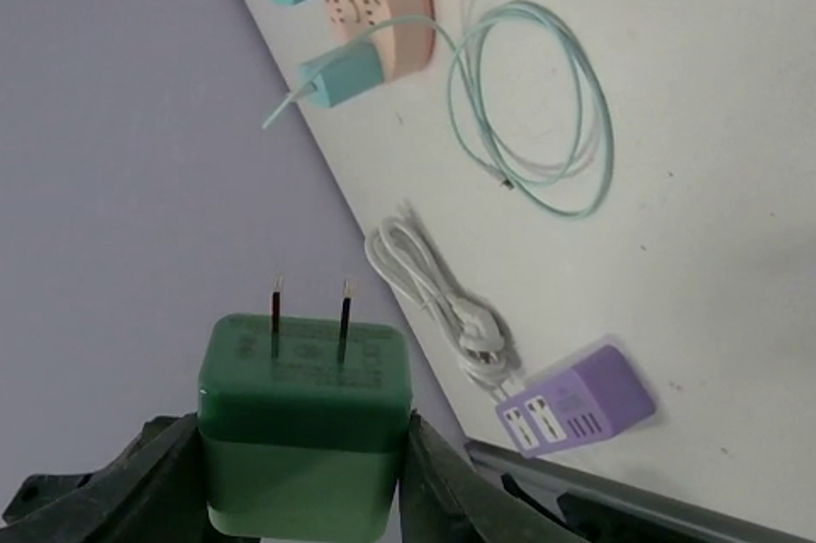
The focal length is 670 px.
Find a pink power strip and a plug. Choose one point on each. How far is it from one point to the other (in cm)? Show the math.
Pink power strip: at (374, 4), depth: about 39.9 cm
Plug: at (301, 430), depth: about 12.5 cm
Difference in the image plane: about 22.6 cm
Depth difference = 39.9 - 12.5 = 27.4 cm
Total distance = sqrt(difference in the image plane^2 + depth difference^2) = sqrt(22.6^2 + 27.4^2) = 35.5 cm
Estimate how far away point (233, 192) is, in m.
0.722
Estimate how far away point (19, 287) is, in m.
0.678
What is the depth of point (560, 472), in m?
0.558
